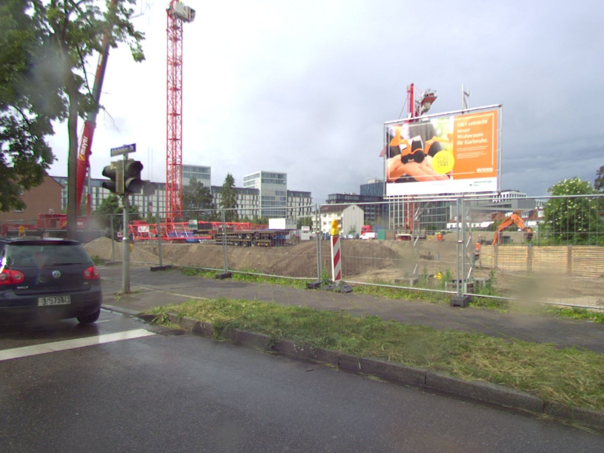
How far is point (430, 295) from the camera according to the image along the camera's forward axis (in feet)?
29.1

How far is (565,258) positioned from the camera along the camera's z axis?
3675cm

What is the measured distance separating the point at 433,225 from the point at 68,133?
33.3 feet

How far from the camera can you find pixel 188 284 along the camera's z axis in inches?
443

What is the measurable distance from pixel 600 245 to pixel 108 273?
40.9 meters

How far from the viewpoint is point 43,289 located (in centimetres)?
561

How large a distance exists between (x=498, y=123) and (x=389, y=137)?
9.42 feet

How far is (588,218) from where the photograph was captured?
37048mm

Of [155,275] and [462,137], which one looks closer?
[462,137]

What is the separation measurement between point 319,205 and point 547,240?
141 feet

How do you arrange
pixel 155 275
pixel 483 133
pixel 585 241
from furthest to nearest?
pixel 585 241 → pixel 155 275 → pixel 483 133

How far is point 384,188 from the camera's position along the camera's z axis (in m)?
12.1

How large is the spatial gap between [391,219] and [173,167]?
7520cm

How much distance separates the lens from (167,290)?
1029 cm

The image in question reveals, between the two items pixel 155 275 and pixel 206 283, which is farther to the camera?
pixel 155 275

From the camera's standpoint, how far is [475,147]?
10.6 m

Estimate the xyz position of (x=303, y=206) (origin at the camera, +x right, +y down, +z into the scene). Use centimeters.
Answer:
(3, -47, 1064)

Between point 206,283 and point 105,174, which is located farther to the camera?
point 206,283

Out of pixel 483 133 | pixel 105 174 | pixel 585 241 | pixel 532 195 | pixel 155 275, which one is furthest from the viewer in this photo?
pixel 585 241

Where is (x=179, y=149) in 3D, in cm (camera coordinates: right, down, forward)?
(-2258, -1375, 7882)

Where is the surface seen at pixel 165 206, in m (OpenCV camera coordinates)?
(-25.02, -3.65, 78.61)

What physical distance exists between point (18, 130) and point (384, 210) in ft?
55.8

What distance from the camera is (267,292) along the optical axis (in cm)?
974
